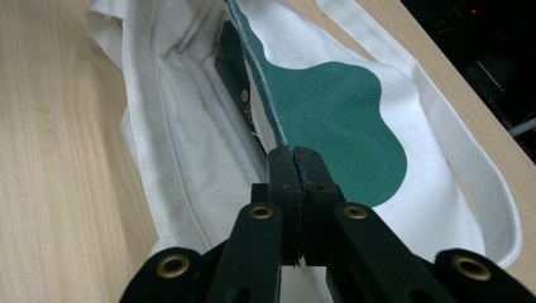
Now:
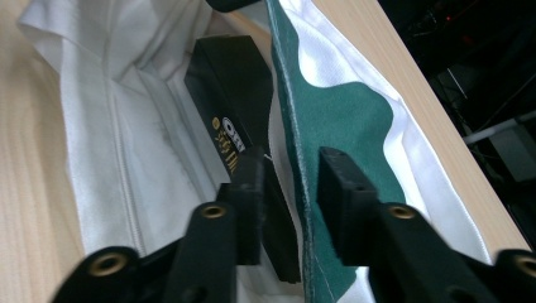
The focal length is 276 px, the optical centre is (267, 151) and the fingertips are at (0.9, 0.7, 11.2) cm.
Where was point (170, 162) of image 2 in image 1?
[208, 125]
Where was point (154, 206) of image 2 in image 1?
[196, 163]
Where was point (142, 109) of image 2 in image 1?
[184, 81]
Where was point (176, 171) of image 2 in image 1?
[214, 133]
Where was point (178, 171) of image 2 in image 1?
[216, 133]
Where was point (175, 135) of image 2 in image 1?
[211, 105]
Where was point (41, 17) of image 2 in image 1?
[106, 3]
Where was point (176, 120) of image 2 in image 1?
[211, 94]
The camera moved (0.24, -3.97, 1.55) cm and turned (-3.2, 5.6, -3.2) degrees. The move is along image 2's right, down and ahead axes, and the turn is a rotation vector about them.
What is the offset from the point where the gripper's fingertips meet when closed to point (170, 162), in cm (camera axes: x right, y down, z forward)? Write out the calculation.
Same point in image 1: (208, 125)
Lens distortion: small
With the camera's turn undone = (208, 125) rotated by (3.2, -5.6, 3.2) degrees = (181, 104)
Parallax in y = 104 - 162 = -58 px
Pixels from centre = 104 - 151 = -47 px
Depth = (focal length × move down - pixels from centre × move ahead) / parallax = (276 × (-3.97) - (-47) × 1.55) / (-58) = (-1095.72 - (-72.85)) / (-58) = -1022.87 / (-58) = 17.6 cm
Right of the camera = (x - centre x) × depth / focal length = (170 - 267) × 17.6 / 276 = -6.2 cm
Down from the camera = (y - centre y) × depth / focal length = (162 - 151) × 17.6 / 276 = 0.7 cm
Offset = (right, down, depth) - fingertips = (-6.2, 0.7, 17.6) - (0.9, 0.7, 11.2) = (-7.1, 0.0, 6.4) cm
Is that point where the fingertips would close? no
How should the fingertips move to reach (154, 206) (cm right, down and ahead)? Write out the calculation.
Same point in image 1: (196, 163)
Lens distortion: small
With the camera's turn undone = (196, 163) rotated by (3.2, -5.6, 3.2) degrees = (166, 143)
Parallax in y = 143 - 206 = -63 px
Pixels from centre = 143 - 151 = -8 px
Depth = (focal length × move down - pixels from centre × move ahead) / parallax = (276 × (-3.97) - (-8) × 1.55) / (-63) = (-1095.72 - (-12.4)) / (-63) = -1083.32 / (-63) = 17.2 cm
Right of the camera = (x - centre x) × depth / focal length = (154 - 267) × 17.2 / 276 = -7.0 cm
Down from the camera = (y - centre y) × depth / focal length = (206 - 151) × 17.2 / 276 = 3.4 cm
Offset = (right, down, depth) - fingertips = (-7.0, 3.4, 17.2) - (0.9, 0.7, 11.2) = (-7.9, 2.7, 6.0) cm
Is that point where the fingertips would close? no
